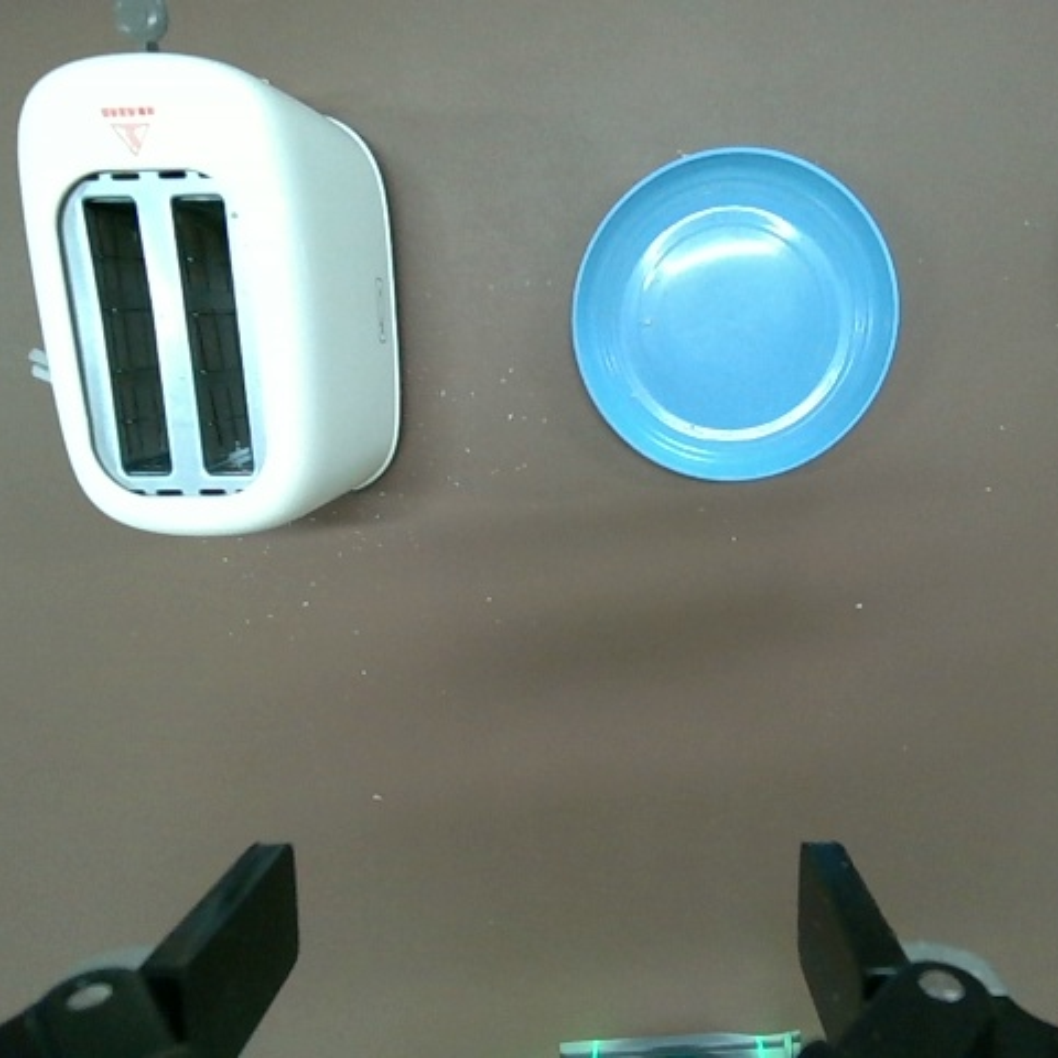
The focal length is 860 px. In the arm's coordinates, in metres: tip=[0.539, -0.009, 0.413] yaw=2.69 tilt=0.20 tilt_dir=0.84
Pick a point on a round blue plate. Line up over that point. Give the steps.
Round blue plate: at (737, 303)
Spot straight below the gripper: (623, 458)
Offset right in the image ~ 0.072 m
Offset up in the image ~ 0.098 m
Image right, in the arm's axes = (cos(yaw), sin(yaw)) = (cos(2.69), sin(2.69)) = (-0.900, 0.436)
Image up, in the arm's axes = (-sin(yaw), cos(yaw)) = (-0.436, -0.900)
Move = offset right * image right + offset up * image up = 0.072 * (-0.900, 0.436) + 0.098 * (-0.436, -0.900) = (-0.108, -0.057) m
Target = tip + move = (0.539, -0.009) + (-0.108, -0.057) = (0.431, -0.066) m
Length of the move = sqrt((-0.108)**2 + (-0.057)**2) = 0.122 m
Lined up already (within 0.02 m)? 0.122 >= 0.02, so no
